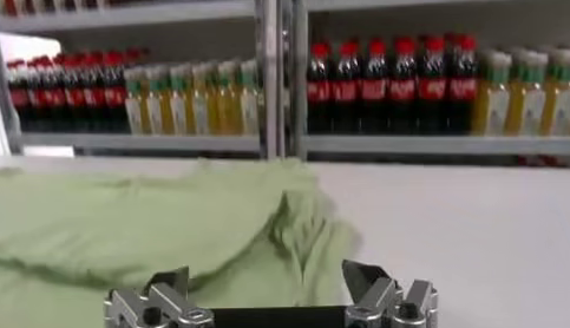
The point at (233, 87) from the point at (93, 176), distance in centimetres?
=> Approximately 59.5 centimetres.
depth of the point at (228, 73)
Give it in centimetres.
=> Approximately 110.1 centimetres.
So how far away from us is the point at (93, 176) in this picture in centimetres?
=> Approximately 58.5 centimetres.
